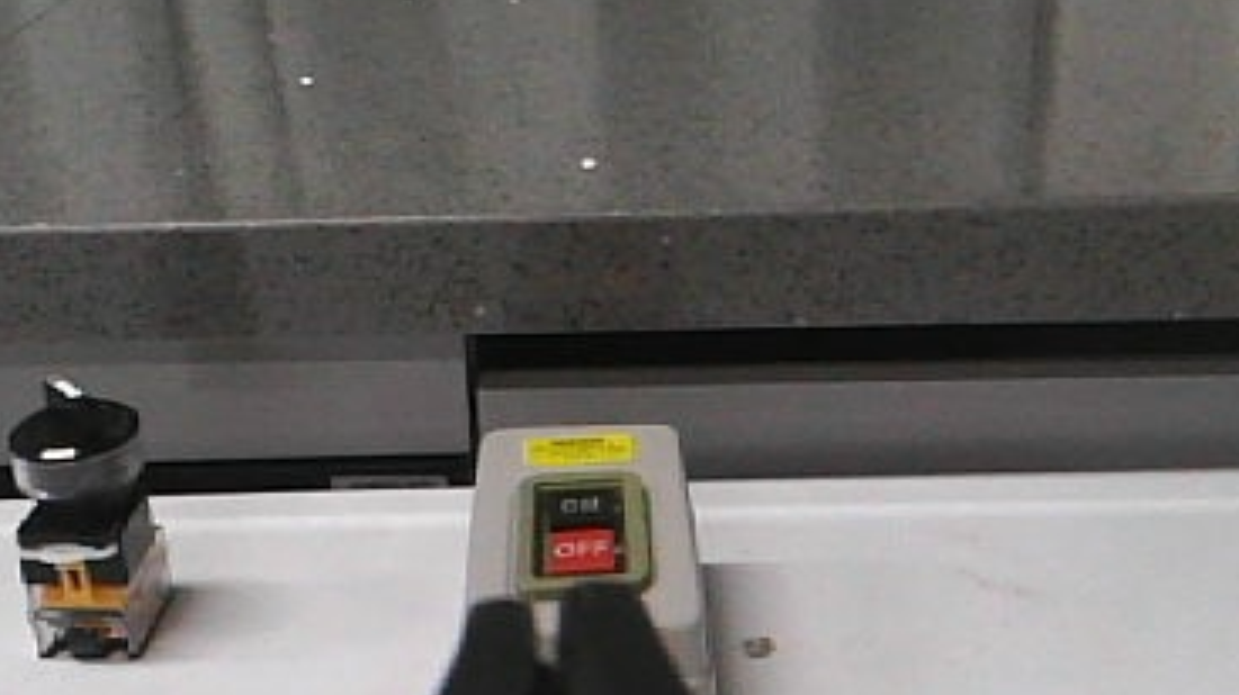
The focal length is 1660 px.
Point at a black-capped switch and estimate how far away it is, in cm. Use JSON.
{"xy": [82, 511], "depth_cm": 44.5}
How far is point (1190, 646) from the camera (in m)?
0.448
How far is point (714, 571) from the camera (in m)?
0.492
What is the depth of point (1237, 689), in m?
0.430
